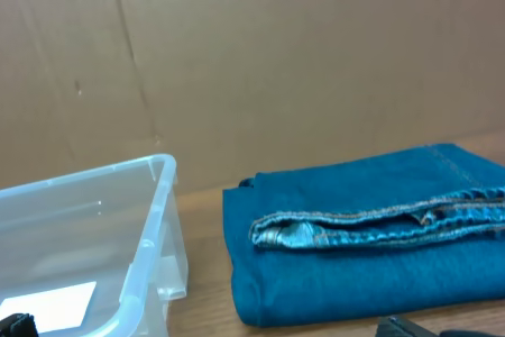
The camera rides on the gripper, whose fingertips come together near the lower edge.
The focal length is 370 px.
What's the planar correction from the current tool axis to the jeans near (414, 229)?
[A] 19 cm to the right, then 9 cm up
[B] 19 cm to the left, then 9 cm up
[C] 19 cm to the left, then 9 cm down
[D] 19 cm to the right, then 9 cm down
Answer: [D]
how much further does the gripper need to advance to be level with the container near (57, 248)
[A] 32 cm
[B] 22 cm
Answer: [A]
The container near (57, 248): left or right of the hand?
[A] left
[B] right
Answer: [A]
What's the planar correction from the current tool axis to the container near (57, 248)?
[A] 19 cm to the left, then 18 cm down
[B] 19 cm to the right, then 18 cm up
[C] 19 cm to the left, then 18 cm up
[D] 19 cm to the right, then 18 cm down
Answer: [A]
